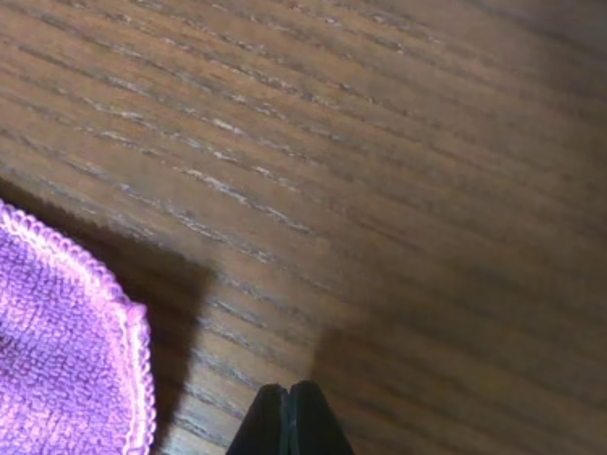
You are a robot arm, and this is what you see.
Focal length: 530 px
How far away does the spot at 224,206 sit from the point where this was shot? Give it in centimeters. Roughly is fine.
11 cm.

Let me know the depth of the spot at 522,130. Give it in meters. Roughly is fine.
0.11 m.

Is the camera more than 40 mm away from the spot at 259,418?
Yep.

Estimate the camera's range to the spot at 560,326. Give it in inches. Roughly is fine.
4 in.

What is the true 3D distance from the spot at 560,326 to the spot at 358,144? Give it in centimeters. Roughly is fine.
6 cm.

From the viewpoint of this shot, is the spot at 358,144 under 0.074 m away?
Nope.

